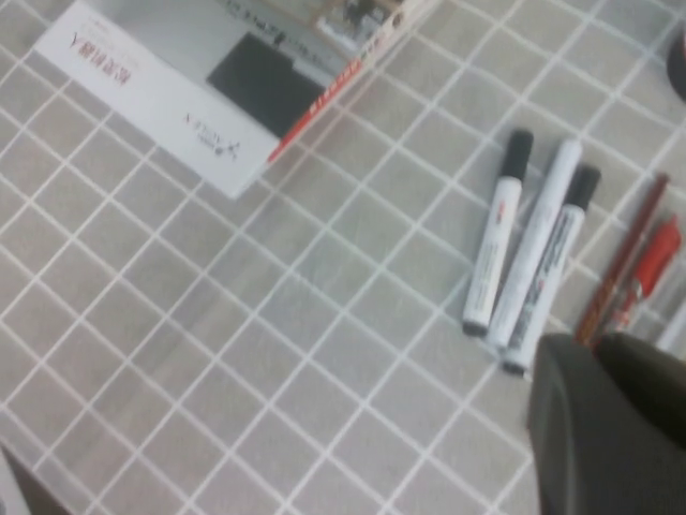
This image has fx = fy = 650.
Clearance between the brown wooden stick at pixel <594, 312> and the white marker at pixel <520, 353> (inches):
0.7
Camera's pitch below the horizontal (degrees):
71
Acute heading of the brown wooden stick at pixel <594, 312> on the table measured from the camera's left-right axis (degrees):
60
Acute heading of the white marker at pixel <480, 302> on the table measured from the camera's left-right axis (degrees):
73
